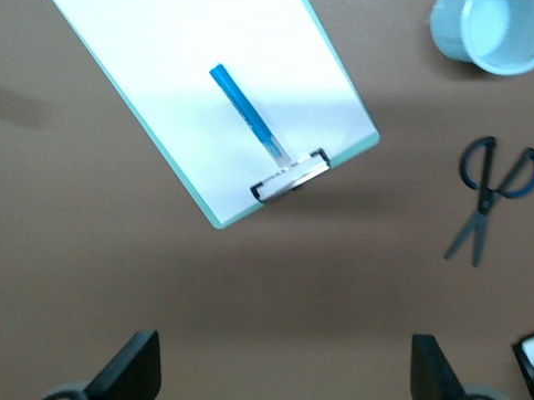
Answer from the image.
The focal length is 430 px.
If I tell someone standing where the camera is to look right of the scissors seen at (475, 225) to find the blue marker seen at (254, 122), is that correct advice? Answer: no
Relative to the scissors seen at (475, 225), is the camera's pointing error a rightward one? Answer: no
